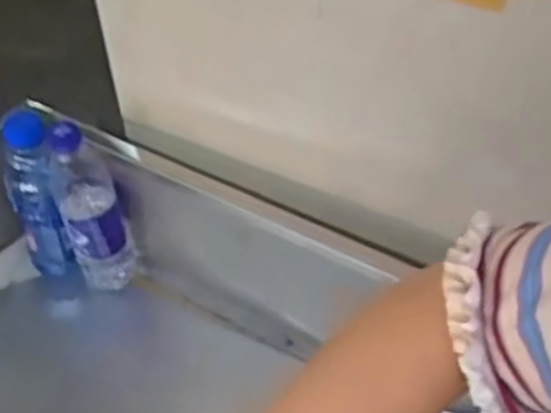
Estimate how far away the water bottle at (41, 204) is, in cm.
82.6
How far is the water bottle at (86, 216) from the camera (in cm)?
81.8
